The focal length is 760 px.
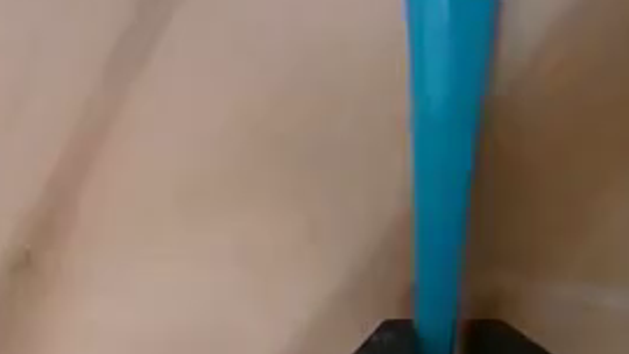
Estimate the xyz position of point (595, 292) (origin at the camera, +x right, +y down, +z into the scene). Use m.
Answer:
(0.038, 0.016, 0.100)

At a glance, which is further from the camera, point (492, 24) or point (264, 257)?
point (264, 257)

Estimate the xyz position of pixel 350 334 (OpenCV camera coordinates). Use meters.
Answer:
(0.006, 0.024, 0.114)

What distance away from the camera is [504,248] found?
0.102 metres

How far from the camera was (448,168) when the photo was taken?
0.095 meters

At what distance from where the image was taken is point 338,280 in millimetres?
112

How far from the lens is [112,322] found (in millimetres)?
128

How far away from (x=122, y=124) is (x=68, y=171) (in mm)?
13

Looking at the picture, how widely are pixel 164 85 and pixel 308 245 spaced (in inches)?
1.23

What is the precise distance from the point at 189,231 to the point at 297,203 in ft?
0.062

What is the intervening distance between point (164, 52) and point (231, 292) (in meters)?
0.038

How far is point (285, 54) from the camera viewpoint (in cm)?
10.5

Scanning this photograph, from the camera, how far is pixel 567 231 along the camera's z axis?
3.90 inches

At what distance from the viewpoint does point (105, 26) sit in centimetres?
11.2

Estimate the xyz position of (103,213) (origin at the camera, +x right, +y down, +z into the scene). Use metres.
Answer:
(-0.033, 0.006, 0.122)

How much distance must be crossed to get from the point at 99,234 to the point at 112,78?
0.085 ft

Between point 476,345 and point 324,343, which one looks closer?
point 476,345

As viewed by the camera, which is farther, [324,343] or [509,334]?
[324,343]

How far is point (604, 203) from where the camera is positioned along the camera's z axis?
0.316ft

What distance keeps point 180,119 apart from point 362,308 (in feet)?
0.127

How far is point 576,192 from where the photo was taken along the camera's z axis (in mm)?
97
